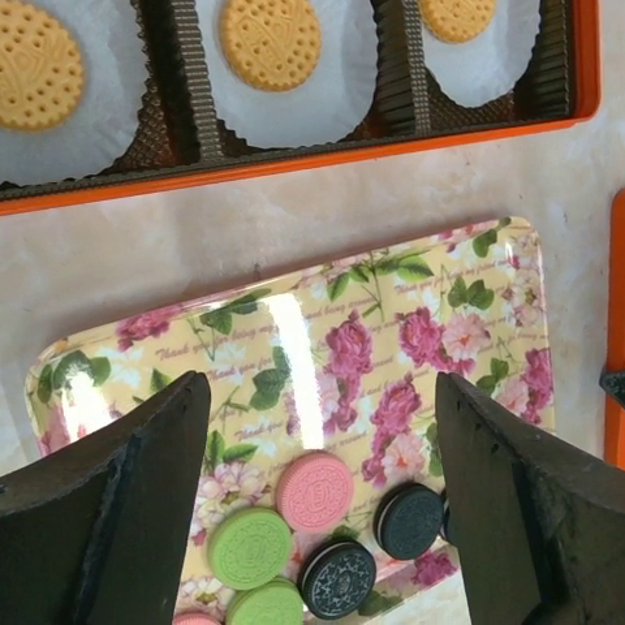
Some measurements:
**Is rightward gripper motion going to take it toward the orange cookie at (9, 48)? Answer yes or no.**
No

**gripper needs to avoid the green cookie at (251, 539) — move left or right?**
right

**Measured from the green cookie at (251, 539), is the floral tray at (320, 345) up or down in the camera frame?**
up

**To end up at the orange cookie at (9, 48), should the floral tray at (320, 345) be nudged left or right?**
left

